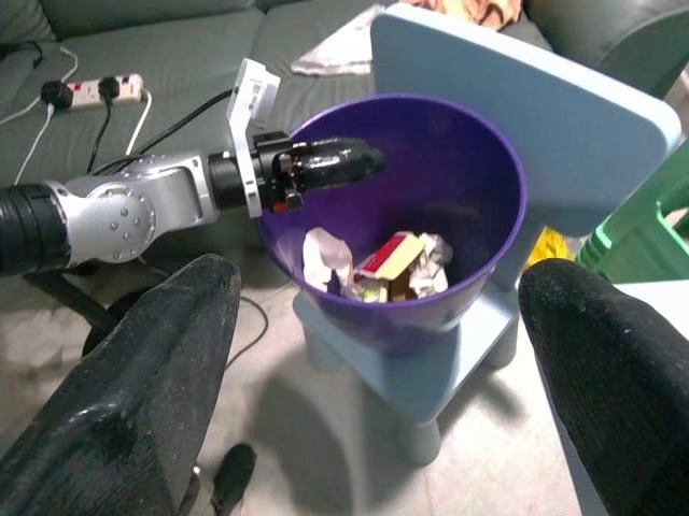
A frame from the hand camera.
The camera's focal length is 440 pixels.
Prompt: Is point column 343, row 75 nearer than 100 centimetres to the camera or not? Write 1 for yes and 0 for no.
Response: 1

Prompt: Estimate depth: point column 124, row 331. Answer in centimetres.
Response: 6.6 centimetres

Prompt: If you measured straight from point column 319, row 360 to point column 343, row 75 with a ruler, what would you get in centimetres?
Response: 54.8 centimetres

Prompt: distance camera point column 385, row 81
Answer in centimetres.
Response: 58.0 centimetres

